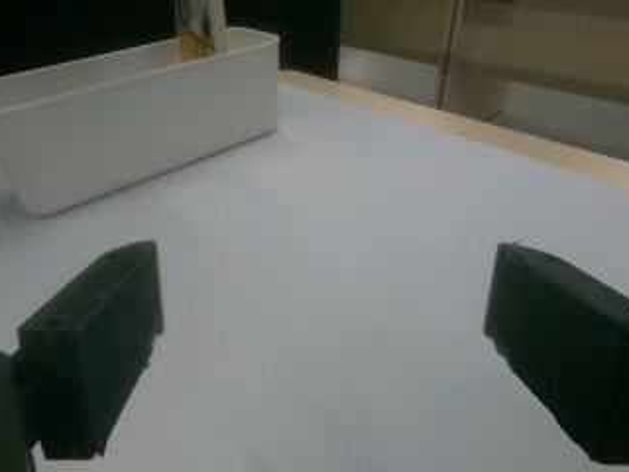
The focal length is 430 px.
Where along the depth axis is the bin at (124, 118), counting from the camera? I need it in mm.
The bin at (124, 118) sits about 345 mm away.
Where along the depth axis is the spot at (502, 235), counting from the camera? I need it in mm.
The spot at (502, 235) sits about 317 mm away.
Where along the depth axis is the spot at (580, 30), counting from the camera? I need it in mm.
The spot at (580, 30) sits about 1392 mm away.
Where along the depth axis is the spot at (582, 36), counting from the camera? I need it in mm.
The spot at (582, 36) sits about 1395 mm away.
